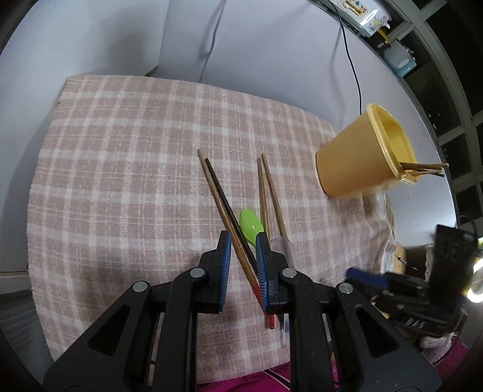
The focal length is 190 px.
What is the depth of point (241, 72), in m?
0.372
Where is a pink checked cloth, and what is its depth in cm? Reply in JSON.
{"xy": [121, 157], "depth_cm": 17.8}
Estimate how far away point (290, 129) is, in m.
0.295
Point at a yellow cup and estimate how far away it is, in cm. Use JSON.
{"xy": [359, 160], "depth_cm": 20.7}
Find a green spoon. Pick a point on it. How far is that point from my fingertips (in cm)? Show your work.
Where the fingertips would meet: at (242, 239), depth ~ 13.1 cm
Green spoon: at (251, 226), depth ~ 21.3 cm
Forward = object depth - fingertip depth = 21.3 - 13.1 = 8.2 cm
Right of the fingertips ~ 1.0 cm
Down from the fingertips ~ 0.6 cm
Distance = sqrt(forward**2 + right**2 + down**2) = sqrt(8.2**2 + 1.0**2 + 0.6**2) = 8.3 cm
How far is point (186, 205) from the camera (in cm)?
19.5
